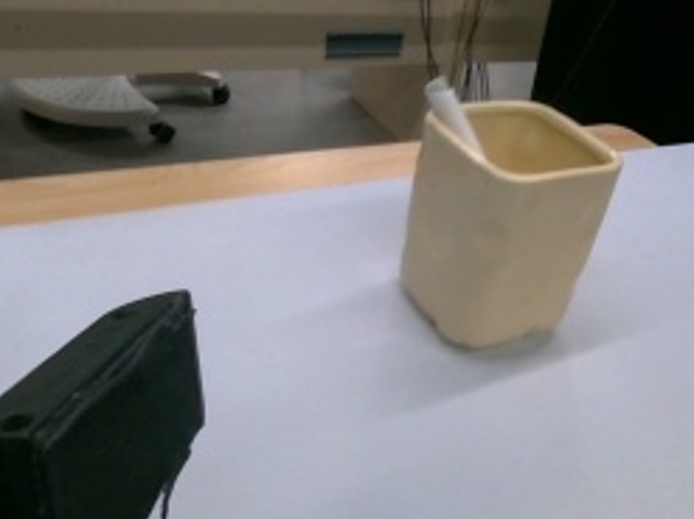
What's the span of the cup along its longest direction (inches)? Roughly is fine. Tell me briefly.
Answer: About 5 inches.
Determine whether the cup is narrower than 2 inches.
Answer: No
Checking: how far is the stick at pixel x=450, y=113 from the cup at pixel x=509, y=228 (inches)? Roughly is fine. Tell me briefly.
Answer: They're about 3 inches apart.
